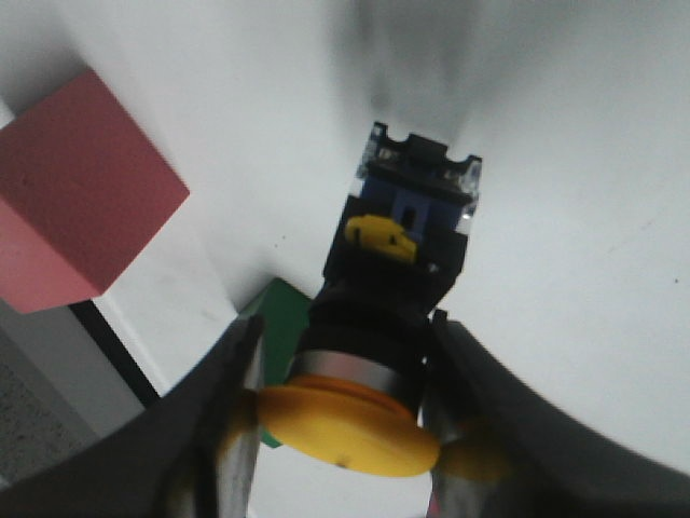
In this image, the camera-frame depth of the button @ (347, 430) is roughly 0.091 m.
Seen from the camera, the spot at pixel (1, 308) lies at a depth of 0.271 m.
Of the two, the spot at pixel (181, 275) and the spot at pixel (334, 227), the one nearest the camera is the spot at pixel (334, 227).
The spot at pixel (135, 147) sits 0.202 m from the camera.
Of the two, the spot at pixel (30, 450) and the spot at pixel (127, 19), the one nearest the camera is the spot at pixel (127, 19).
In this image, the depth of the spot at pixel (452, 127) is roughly 0.161 m.
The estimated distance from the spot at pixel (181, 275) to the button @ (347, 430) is 0.195 m.
